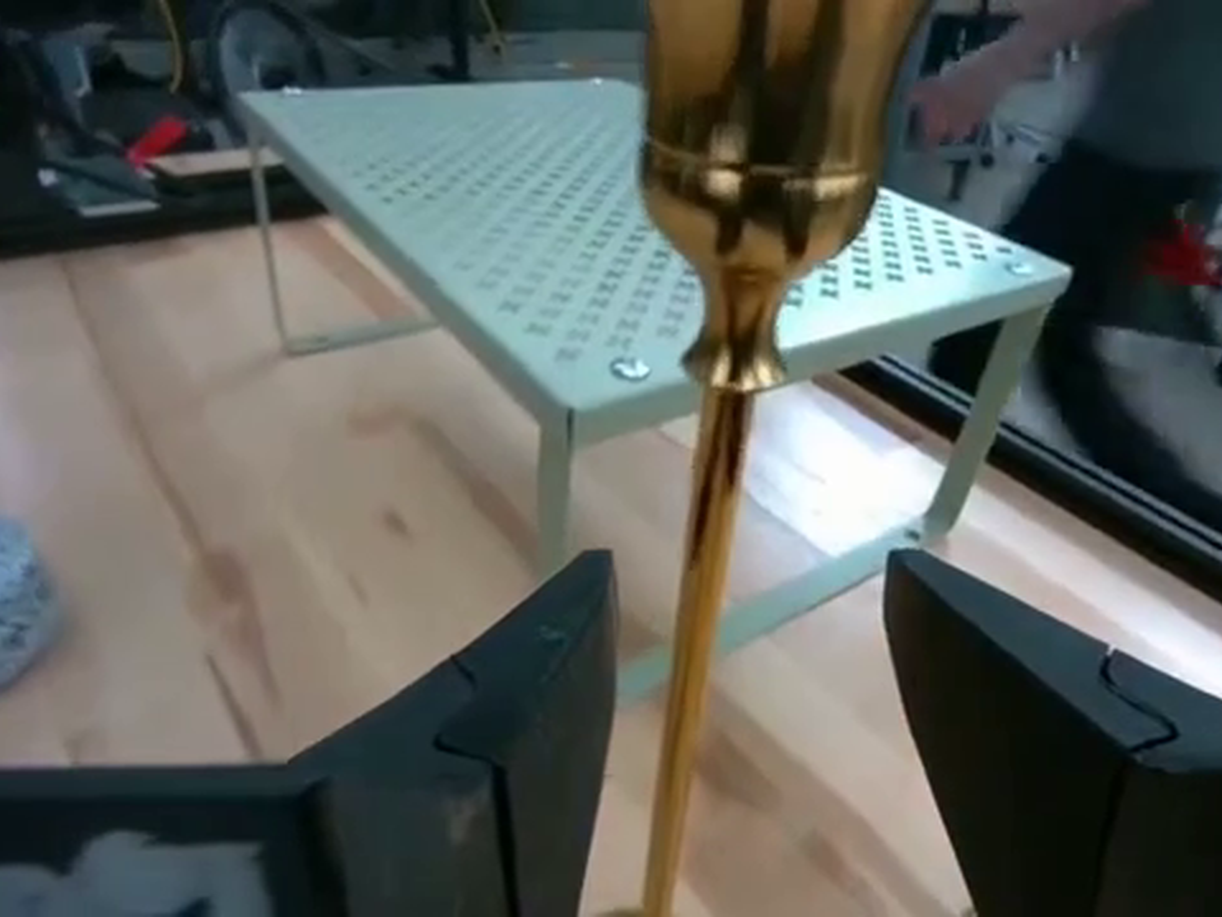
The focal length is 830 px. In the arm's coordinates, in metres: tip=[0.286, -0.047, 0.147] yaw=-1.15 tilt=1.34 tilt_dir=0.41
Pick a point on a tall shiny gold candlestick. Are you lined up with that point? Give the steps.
Tall shiny gold candlestick: pixel (709, 485)
Going straight down, the gripper lands at: (772, 595)
Error right in the picture ≈ -0.010 m
Error up in the picture ≈ 0.004 m
Picture right, in the arm's axes = (cos(yaw), sin(yaw)) = (cos(-1.15), sin(-1.15)) = (0.408, -0.913)
Picture up, in the arm's axes = (-sin(yaw), cos(yaw)) = (0.913, 0.408)
Move = error right · picture right + error up · picture up = -0.010 · (0.408, -0.913) + 0.004 · (0.913, 0.408) = (0.000, 0.011) m
New position = tip + move = (0.286, -0.047) + (0.000, 0.011) = (0.286, -0.036) m
Distance to move = √(0.000² + 0.011²) = 0.011 m
Lined up (within 0.02 m)? 0.011 < 0.02, so yes
